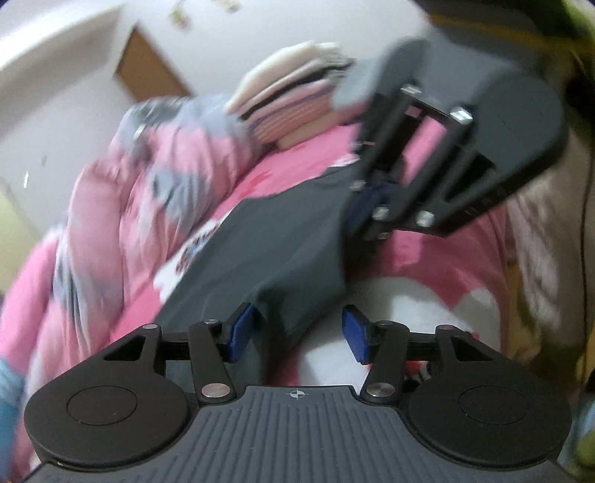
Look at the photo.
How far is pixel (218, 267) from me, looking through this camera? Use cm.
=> Roughly 33.4 cm.
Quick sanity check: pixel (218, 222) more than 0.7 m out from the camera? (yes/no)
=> no
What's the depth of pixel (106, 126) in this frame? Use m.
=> I'd estimate 2.039 m.
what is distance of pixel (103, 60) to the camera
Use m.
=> Maybe 1.902 m.
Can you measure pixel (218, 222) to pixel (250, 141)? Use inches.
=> Around 11.6 in, point to point.
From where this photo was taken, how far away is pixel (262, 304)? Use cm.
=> Approximately 14.8 cm.
